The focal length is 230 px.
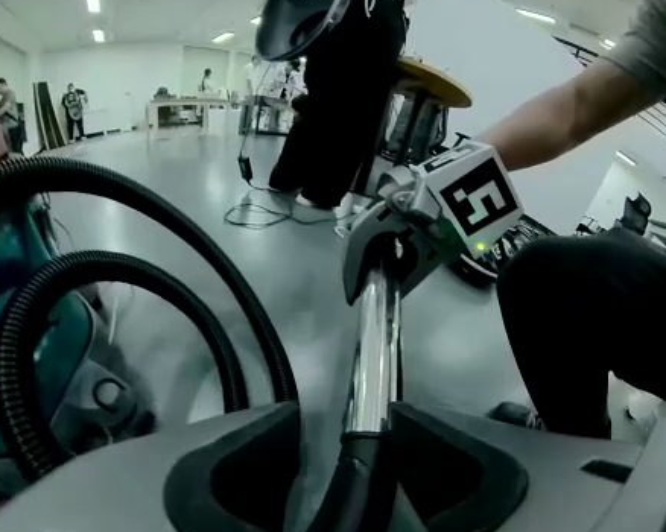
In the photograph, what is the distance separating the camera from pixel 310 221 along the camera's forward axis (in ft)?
3.108

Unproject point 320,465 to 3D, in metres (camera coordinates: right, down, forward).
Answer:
(-0.023, 0.303, 0.275)

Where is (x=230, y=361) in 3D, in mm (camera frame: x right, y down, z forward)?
(-169, 152, 338)

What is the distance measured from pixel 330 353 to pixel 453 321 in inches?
15.95

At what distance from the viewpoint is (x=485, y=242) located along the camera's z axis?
188 millimetres

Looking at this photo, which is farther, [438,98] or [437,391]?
[438,98]

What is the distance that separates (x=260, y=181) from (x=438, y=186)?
1258 mm

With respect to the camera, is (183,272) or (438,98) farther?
(438,98)

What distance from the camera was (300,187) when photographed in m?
1.155

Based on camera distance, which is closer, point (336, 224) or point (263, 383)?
point (263, 383)

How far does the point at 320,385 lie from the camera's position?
39.3 centimetres

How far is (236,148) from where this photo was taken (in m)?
2.040

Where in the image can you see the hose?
(178, 215)

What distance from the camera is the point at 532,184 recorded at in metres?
2.614

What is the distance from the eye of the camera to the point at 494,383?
456mm

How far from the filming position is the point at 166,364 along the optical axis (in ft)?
1.159

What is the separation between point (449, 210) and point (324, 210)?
0.923 m

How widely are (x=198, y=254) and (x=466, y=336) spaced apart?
816 millimetres
